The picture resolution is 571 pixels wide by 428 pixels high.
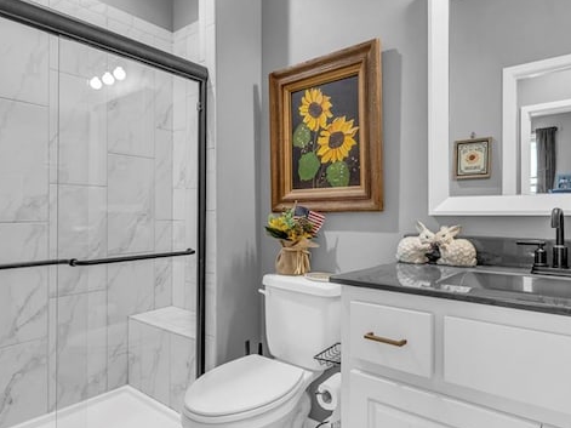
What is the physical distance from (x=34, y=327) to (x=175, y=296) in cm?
61

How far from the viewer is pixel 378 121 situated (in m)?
1.59

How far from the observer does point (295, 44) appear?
1.94 meters

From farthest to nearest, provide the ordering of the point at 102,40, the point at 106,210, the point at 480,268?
the point at 106,210 > the point at 102,40 > the point at 480,268

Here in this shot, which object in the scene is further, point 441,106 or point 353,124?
point 353,124

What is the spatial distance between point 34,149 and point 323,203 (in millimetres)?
1306

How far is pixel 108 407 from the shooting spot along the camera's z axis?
197 centimetres

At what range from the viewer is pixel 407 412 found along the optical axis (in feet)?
3.22

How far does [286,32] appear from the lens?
1981 millimetres

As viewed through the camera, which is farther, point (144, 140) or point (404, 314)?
point (144, 140)

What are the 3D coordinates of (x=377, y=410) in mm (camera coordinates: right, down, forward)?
(251, 533, 1038)

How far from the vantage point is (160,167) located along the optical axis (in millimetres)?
2025

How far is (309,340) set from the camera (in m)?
1.54

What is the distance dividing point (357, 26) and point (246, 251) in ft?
3.93

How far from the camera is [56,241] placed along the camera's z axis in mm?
1772

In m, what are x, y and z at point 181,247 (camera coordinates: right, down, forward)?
(-0.53, 0.17, 1.98)

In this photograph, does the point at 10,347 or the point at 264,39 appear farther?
the point at 264,39

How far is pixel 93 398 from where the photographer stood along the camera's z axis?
189cm

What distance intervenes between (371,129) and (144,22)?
1.75 metres

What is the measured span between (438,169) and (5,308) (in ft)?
6.25

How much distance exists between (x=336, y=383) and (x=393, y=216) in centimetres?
69

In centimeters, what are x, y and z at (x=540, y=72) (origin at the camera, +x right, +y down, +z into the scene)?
(86, -48, 126)

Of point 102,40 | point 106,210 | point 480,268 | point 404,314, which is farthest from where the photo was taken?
point 106,210
